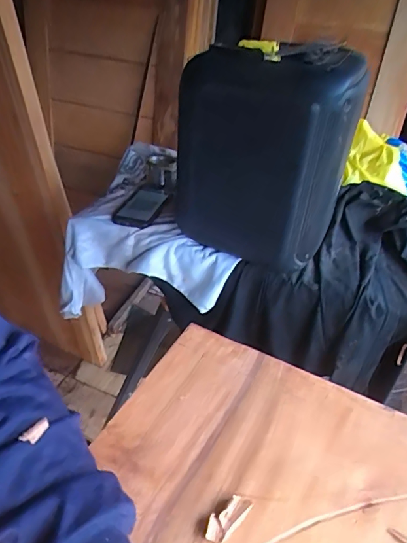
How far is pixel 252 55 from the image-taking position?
574mm

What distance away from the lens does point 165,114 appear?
71.35 inches

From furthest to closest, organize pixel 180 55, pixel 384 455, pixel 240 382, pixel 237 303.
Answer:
pixel 180 55 > pixel 237 303 > pixel 240 382 > pixel 384 455

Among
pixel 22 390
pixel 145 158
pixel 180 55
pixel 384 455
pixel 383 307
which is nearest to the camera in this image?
pixel 22 390

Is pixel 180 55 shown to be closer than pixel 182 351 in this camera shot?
No

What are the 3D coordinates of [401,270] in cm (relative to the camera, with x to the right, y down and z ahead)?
(35.1, -0.2, 75.0)

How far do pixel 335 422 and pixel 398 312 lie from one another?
268 mm

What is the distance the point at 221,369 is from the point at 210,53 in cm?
43.0

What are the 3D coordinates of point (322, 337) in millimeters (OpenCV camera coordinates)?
(205, 115, 730)

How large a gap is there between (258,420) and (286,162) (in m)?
0.345

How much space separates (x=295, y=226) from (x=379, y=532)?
0.406m

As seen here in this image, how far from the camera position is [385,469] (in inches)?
17.16

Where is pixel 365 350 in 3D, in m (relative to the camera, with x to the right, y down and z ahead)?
(0.269, 0.131, 0.702)

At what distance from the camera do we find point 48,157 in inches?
40.14

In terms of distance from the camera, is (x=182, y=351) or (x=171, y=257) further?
(x=171, y=257)

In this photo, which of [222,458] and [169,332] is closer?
[222,458]

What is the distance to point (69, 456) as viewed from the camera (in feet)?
0.980

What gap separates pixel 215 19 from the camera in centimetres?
164.3

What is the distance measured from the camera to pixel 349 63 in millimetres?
554

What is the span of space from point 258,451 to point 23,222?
3.402 feet

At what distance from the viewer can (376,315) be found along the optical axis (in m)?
0.677

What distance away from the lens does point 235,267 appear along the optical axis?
0.755 meters

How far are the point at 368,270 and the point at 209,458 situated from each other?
46.8 cm
